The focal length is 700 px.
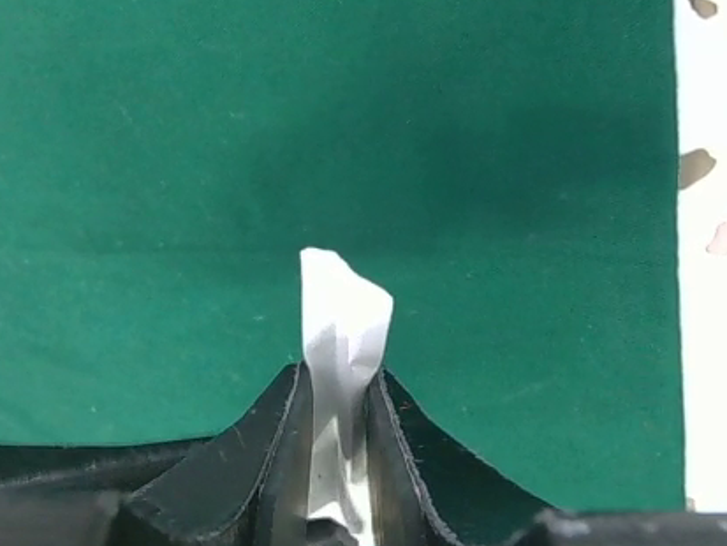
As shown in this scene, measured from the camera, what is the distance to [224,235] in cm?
22.9

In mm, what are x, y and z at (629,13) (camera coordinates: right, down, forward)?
(53, -51, 140)

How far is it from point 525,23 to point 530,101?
0.056ft

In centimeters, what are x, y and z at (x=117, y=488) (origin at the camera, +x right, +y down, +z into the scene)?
(-5.0, 4.4, 13.6)

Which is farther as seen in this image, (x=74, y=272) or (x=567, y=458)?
(x=74, y=272)

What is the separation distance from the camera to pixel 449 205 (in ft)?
0.603

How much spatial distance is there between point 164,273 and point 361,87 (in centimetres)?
11.9

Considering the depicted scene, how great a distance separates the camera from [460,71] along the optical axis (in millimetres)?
162

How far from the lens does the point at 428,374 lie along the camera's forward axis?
0.224 m

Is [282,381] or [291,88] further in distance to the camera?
[291,88]

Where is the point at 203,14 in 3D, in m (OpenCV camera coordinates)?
(-0.042, -0.068, 0.184)

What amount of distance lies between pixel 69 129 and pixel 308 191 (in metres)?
0.093

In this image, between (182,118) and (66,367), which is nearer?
(182,118)

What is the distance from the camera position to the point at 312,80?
18.0 centimetres

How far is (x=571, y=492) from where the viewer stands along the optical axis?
227 millimetres

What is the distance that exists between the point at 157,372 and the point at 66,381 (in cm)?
7.9

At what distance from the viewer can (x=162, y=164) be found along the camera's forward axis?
8.79 inches

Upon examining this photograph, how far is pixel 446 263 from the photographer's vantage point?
0.640ft

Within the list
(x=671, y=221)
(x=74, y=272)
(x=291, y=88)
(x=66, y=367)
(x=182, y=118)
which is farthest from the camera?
(x=66, y=367)

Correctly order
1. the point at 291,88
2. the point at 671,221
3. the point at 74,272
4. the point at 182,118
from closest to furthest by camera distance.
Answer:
the point at 671,221
the point at 291,88
the point at 182,118
the point at 74,272

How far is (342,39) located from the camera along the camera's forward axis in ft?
0.558

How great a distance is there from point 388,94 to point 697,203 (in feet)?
0.251

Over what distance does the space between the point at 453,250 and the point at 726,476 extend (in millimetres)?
103
